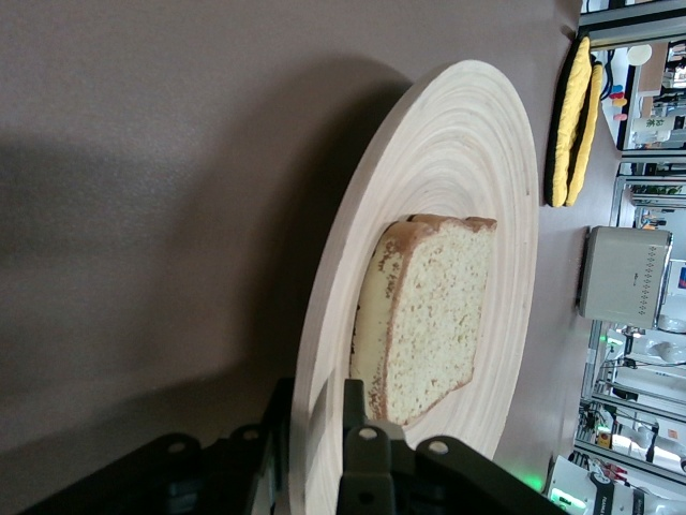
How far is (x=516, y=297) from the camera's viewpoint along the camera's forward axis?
35.6 cm

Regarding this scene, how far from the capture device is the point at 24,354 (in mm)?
104

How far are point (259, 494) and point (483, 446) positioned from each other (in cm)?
29.2

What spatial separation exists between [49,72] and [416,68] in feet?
0.655

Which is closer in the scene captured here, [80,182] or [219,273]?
[80,182]

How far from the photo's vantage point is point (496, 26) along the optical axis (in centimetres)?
34.8

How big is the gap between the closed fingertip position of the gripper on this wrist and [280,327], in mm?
42

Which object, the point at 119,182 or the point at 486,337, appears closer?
the point at 119,182

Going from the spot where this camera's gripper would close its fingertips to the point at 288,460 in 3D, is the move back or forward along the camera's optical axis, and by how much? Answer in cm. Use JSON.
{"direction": "back", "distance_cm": 2.6}

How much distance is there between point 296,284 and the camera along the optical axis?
0.609 feet

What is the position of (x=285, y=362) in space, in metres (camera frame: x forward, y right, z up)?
(0.187, -0.027, -0.045)

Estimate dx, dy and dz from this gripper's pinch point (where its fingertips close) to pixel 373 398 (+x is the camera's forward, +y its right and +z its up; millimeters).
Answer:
(23, 23, 1)

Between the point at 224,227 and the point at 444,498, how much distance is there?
109mm

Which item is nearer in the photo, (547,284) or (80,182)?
(80,182)

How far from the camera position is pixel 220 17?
13.7 centimetres

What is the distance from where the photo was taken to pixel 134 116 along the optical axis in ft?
0.389

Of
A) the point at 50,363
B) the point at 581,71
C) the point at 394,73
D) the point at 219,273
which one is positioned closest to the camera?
the point at 50,363

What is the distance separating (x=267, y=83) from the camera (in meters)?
0.157

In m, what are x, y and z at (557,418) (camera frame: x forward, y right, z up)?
(1.107, 0.568, -0.421)

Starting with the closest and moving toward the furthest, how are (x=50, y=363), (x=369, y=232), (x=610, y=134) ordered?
(x=50, y=363) < (x=369, y=232) < (x=610, y=134)

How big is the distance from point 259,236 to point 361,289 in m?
0.050

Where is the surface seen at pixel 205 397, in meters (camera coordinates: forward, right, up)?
(0.152, -0.052, -0.050)

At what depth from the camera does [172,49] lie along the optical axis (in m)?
0.125

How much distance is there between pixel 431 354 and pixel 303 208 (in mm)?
109

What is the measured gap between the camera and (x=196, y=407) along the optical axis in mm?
150

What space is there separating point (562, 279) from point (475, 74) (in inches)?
29.43

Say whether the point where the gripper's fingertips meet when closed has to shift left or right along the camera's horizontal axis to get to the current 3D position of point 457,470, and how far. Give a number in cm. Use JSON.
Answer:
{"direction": "right", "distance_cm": 3.7}
